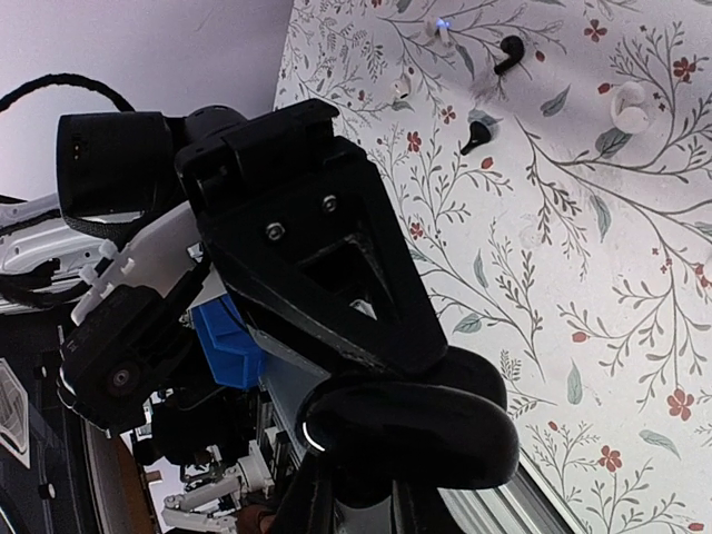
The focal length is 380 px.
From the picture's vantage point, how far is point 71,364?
10.0cm

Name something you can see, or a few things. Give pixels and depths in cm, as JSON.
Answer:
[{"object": "case", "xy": [445, 428], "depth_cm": 7.6}]

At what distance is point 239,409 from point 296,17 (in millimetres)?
2691

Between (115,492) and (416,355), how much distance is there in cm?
434.2

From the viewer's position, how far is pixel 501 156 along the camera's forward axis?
239 millimetres

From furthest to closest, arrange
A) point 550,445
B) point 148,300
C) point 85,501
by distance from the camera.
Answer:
1. point 85,501
2. point 550,445
3. point 148,300

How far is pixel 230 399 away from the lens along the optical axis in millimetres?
2612

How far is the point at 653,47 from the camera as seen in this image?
13.4 centimetres

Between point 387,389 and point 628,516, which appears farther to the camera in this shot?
point 628,516

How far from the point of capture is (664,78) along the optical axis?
134 millimetres

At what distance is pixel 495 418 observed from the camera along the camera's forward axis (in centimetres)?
7.7

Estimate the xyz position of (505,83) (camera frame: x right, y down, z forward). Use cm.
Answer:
(10.0, -12.2, 22.3)

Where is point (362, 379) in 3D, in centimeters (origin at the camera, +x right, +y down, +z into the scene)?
(0.1, 2.8, 8.9)

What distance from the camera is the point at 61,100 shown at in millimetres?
442

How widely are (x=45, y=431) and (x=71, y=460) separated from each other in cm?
41.3

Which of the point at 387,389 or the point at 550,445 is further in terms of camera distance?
the point at 550,445

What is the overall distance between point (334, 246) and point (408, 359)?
54 millimetres

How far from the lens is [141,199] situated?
0.577 ft
